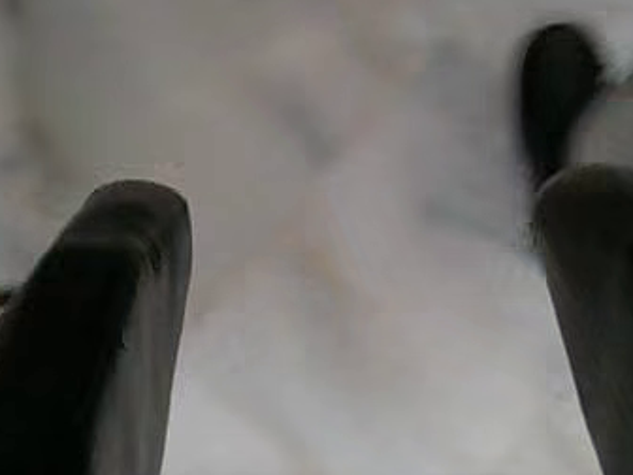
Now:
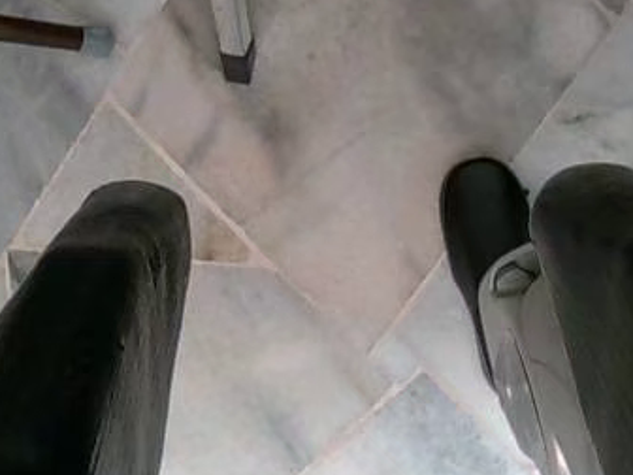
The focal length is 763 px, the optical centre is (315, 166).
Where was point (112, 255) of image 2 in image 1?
on the gripper
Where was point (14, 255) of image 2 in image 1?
out of view
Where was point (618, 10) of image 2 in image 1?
out of view
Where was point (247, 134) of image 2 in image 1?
out of view
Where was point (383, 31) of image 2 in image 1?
out of view
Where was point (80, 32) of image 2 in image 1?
out of view
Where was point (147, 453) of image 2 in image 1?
on the gripper
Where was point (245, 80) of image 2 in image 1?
out of view
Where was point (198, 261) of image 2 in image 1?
out of view
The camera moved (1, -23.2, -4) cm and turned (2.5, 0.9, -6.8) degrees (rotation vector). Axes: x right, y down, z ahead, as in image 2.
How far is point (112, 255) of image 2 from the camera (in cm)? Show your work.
Same point in image 1: it moves with the camera, so can't triangulate
Depth by eye ≈ 7.5 cm
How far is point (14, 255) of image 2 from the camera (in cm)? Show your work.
Same point in image 1: out of view, so can't triangulate
Depth by eye ≈ 67.4 cm
